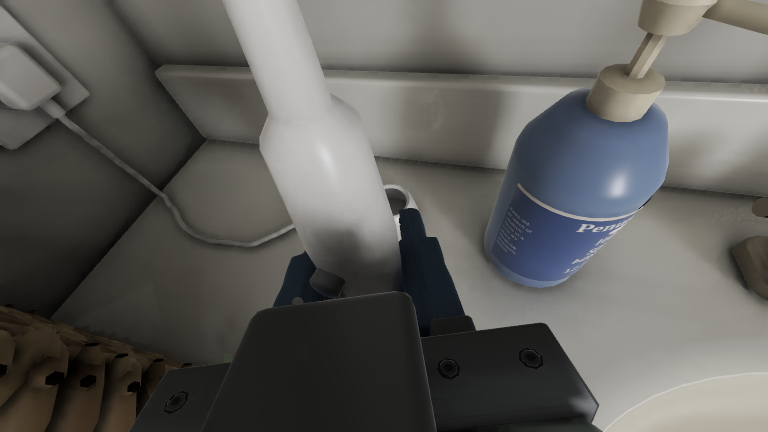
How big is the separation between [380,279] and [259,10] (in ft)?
0.246

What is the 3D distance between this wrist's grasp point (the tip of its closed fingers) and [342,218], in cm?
9.2

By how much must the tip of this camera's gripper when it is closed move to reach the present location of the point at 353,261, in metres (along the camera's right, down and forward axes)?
(0.000, 0.002, -0.078)

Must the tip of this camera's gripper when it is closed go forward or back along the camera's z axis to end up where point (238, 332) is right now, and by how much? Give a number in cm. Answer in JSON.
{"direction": "forward", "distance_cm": 9.3}

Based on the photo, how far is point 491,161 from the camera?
1.036ft

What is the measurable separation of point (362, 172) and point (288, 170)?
1.5cm

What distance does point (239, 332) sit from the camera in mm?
251

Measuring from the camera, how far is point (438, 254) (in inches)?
4.43

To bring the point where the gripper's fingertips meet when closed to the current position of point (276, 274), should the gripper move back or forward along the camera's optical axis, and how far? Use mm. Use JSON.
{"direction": "forward", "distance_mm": 121}

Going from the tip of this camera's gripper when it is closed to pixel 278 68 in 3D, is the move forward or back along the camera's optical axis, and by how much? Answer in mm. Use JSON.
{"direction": "back", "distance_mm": 113}

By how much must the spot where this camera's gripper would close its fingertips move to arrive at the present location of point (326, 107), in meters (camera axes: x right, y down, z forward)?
(-0.003, -0.031, -0.104)

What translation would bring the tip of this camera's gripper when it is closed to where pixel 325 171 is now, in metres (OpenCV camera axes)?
(-0.003, -0.020, -0.102)

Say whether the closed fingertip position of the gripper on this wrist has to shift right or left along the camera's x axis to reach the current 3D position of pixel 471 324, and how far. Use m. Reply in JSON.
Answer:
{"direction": "right", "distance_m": 0.033}

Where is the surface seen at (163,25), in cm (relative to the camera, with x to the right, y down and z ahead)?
(-23.4, -20.3, 30.8)

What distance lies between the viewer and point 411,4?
234mm

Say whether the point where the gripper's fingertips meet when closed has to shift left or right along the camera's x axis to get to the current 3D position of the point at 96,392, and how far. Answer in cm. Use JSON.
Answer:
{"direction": "left", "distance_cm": 9.8}

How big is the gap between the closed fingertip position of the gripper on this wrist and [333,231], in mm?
89

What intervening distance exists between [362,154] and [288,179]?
16mm

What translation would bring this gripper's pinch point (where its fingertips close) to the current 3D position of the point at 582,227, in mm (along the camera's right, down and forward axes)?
(121, -4, 7)

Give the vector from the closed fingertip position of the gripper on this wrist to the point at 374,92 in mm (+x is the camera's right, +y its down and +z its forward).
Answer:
(-1, -132, 126)
